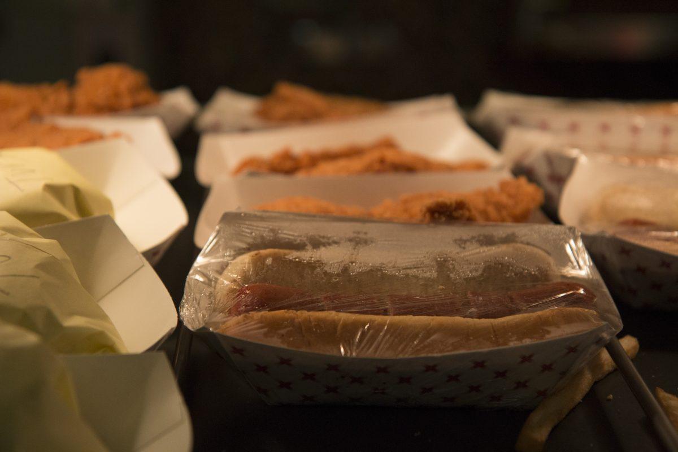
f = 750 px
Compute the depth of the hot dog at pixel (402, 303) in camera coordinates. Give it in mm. Around 304mm
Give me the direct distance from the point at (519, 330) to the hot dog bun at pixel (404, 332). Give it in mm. Around 44mm
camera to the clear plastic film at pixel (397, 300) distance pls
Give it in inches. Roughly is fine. Around 12in
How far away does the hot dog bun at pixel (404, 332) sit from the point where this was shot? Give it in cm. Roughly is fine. Around 29cm
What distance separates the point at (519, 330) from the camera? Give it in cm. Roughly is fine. Around 29cm
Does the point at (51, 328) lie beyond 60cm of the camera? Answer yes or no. No
